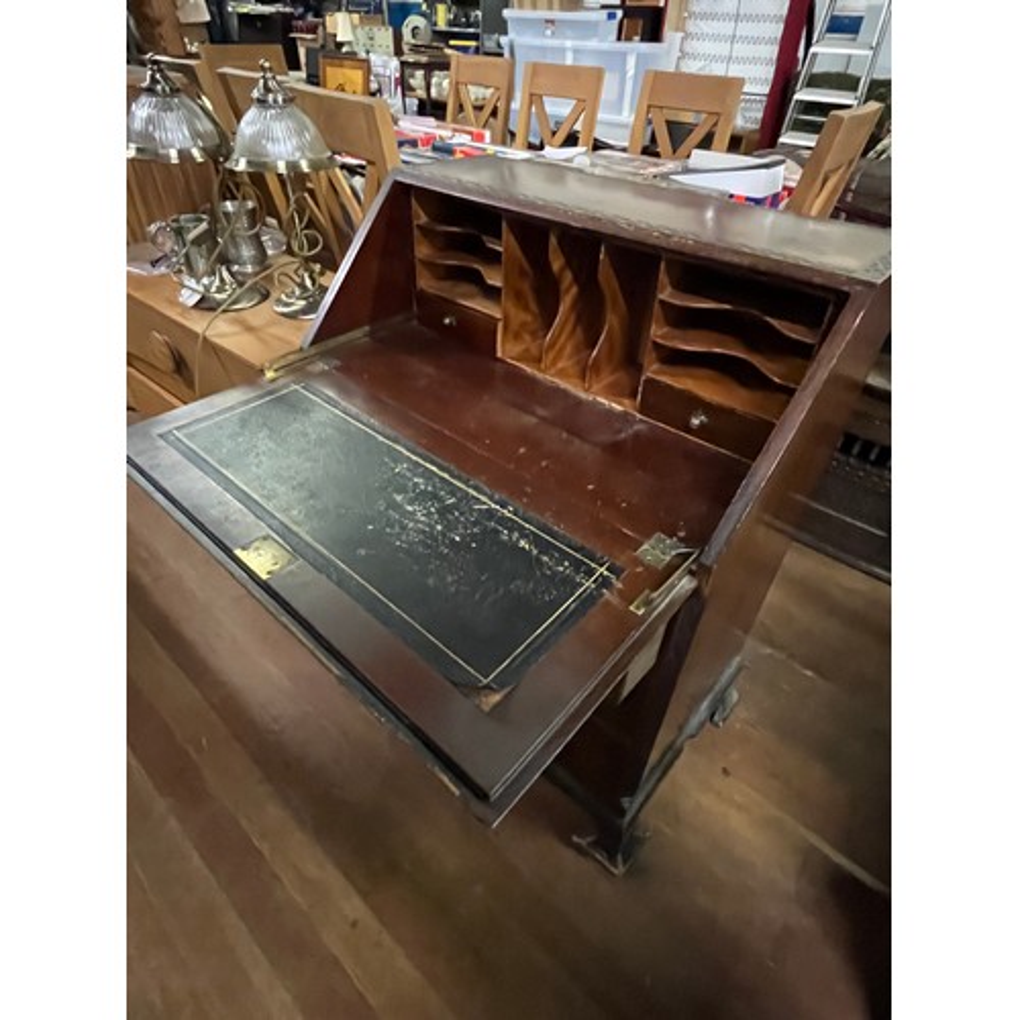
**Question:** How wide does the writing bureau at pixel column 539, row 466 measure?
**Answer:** Around 82.5 centimeters, I'd say.

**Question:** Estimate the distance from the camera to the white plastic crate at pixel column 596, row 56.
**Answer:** That's 313.5 centimeters.

